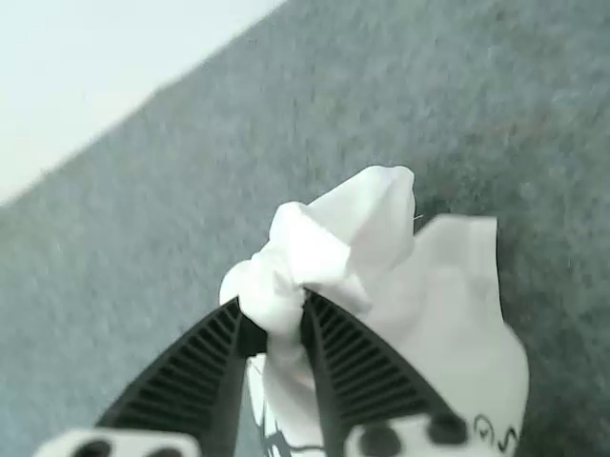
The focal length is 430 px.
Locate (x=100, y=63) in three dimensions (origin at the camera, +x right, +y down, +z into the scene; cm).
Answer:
(-21.8, -17.9, 46.5)

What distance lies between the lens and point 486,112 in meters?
0.341

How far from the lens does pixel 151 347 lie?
384 millimetres

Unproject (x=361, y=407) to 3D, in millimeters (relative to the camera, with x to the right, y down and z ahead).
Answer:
(12, 36, 88)

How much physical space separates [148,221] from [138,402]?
0.382 m

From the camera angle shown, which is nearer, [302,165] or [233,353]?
[233,353]

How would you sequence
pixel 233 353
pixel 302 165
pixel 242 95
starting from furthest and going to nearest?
pixel 242 95 → pixel 302 165 → pixel 233 353

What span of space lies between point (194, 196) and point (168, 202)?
0.107ft

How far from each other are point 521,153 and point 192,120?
32.8cm

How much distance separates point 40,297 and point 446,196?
1.396ft

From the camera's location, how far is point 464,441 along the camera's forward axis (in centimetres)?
7.2

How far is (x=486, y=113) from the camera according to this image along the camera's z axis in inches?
13.42

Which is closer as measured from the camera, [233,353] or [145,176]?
[233,353]

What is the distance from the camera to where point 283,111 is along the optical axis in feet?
1.392

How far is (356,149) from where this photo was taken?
0.376 meters

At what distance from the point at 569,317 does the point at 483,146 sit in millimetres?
137

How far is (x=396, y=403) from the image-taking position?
0.285ft

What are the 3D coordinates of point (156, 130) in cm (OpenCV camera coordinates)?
(-16.6, -11.2, 48.8)

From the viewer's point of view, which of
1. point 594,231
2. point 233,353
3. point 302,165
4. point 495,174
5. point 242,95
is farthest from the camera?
point 242,95

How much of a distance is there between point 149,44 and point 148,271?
9.76 inches

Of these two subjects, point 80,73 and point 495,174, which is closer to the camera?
point 495,174

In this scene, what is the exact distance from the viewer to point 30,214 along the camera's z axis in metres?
0.523

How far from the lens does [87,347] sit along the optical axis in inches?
16.26
